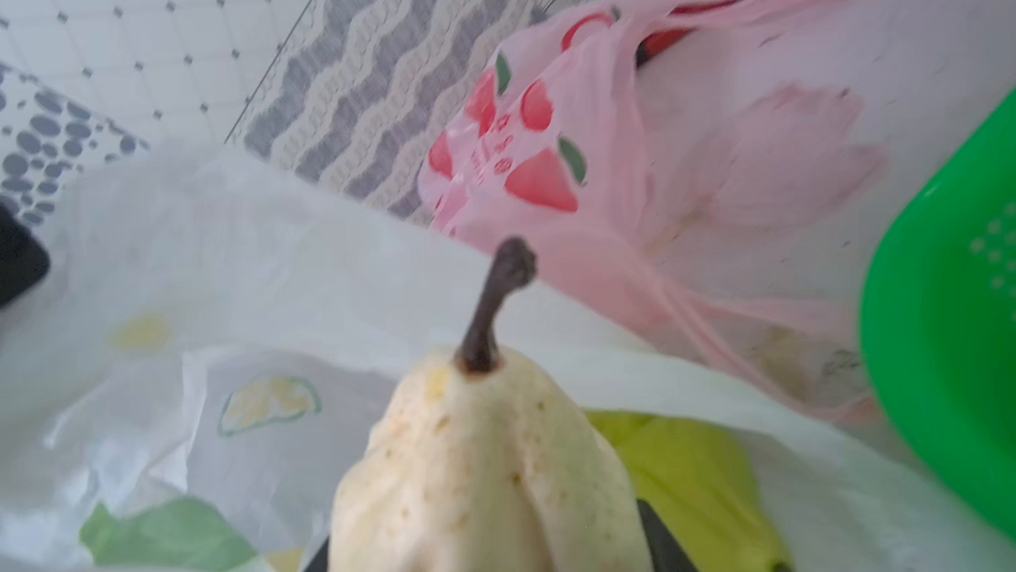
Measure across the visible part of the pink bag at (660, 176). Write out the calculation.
Physical size ≈ 33.4 cm
Endpoints: (428, 160), (857, 190)
Size in pixels = sqrt((857 - 428)^2 + (190 - 160)^2) = 430 px
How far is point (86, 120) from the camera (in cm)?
41.0
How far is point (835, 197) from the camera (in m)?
0.27
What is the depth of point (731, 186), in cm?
31.8
